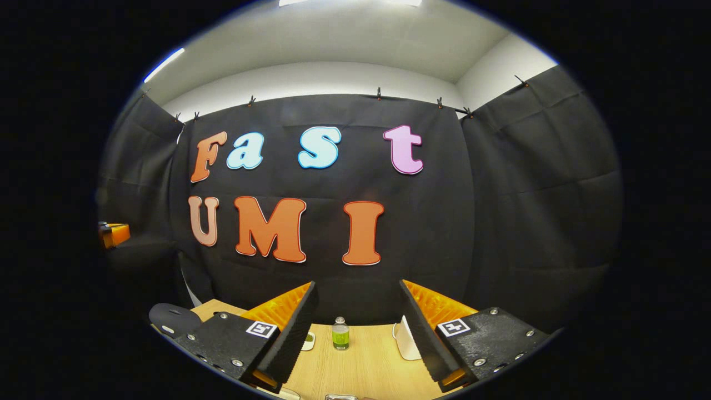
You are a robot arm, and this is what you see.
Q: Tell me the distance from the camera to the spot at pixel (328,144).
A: Roughly 75.1 centimetres.
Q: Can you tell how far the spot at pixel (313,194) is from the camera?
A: Roughly 72.6 centimetres.
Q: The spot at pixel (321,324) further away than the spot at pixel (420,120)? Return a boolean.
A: False
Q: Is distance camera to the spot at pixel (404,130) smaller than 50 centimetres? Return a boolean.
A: False
